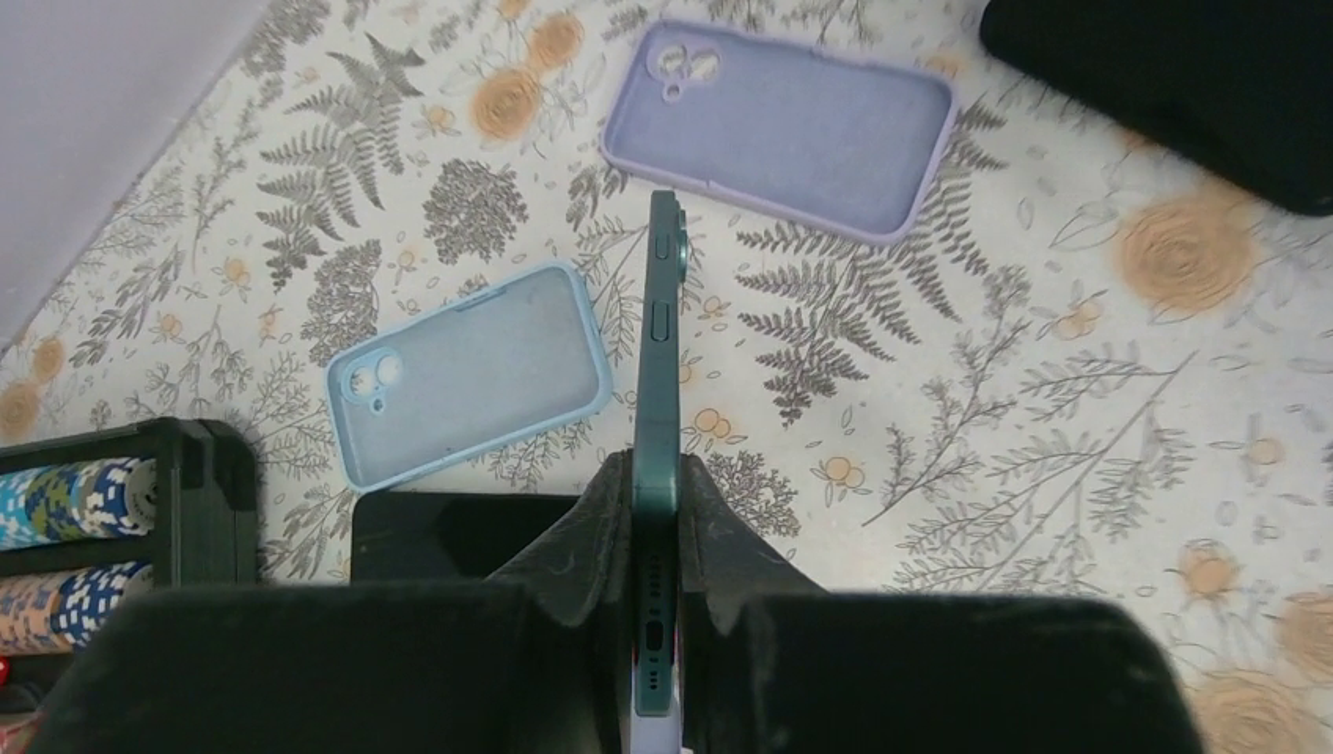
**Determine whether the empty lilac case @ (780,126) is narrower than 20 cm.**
Yes.

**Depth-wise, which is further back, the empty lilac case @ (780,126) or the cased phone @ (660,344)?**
The empty lilac case is further.

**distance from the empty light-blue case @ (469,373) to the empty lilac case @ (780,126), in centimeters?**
They're about 18.9 cm apart.

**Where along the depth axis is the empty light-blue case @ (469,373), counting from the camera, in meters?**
Roughly 0.337 m from the viewpoint.

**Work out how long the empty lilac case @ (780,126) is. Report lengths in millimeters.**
I'd guess 153 mm.

